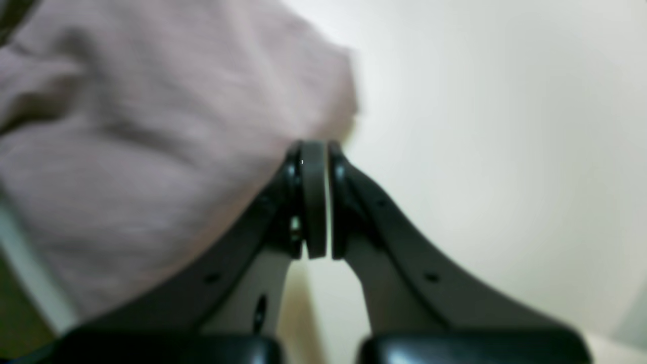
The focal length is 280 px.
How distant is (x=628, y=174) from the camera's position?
0.802ft

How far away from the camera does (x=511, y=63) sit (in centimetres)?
23.8

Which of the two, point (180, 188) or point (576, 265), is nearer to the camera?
point (180, 188)

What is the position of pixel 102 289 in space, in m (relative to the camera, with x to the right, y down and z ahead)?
(-0.126, 0.061, 0.156)

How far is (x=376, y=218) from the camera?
3.01 inches

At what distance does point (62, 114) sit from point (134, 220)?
0.079 meters

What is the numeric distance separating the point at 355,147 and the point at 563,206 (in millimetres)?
184

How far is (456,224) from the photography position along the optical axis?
20.8cm

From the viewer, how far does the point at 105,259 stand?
0.154 m

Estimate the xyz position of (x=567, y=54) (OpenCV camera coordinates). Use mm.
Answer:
(224, -117, 251)

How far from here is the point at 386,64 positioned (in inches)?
8.49

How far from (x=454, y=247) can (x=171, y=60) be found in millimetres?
229

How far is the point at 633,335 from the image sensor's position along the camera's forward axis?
0.223 metres

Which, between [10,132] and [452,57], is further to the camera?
[452,57]

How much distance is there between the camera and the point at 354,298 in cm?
18.7

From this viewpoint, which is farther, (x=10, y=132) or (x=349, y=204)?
(x=10, y=132)

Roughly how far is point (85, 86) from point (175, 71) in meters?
0.054

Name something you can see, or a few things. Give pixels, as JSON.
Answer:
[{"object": "t-shirt", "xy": [127, 127]}]
